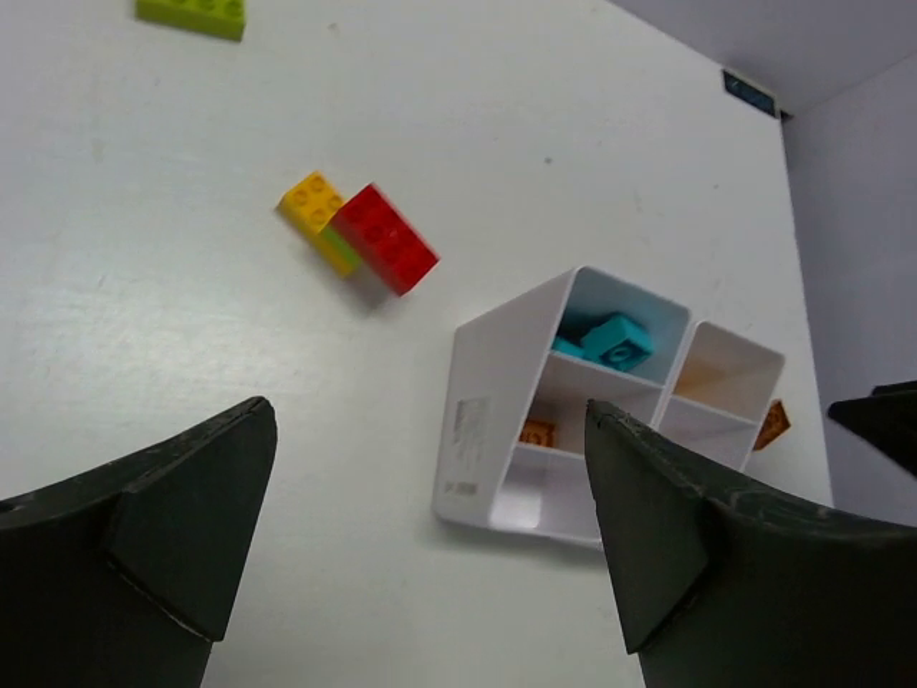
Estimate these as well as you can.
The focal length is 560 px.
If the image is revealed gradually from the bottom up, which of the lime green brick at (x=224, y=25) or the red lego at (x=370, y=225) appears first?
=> The red lego.
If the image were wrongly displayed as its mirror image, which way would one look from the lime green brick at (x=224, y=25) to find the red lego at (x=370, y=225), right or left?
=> Left.
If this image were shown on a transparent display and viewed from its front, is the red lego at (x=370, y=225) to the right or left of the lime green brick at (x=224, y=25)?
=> Right.
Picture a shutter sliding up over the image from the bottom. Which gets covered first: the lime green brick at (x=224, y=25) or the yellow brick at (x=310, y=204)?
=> The yellow brick.
